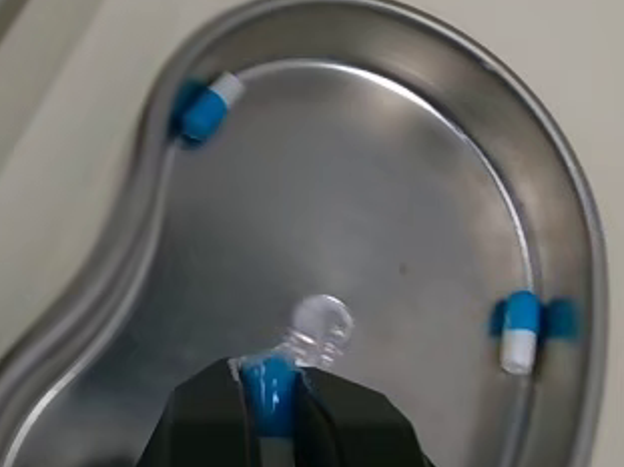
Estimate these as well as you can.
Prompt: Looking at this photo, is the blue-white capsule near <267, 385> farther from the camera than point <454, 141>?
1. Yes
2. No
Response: 2. No

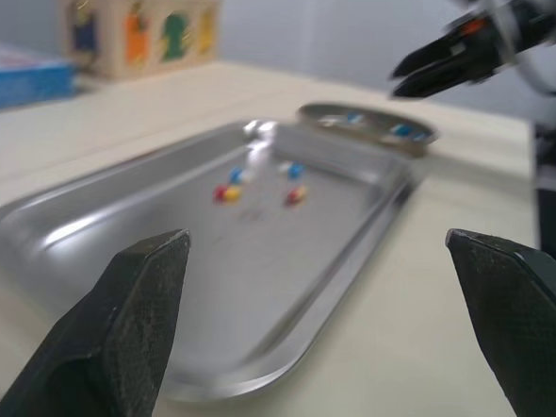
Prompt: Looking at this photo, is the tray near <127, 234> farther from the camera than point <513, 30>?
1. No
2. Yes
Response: 1. No

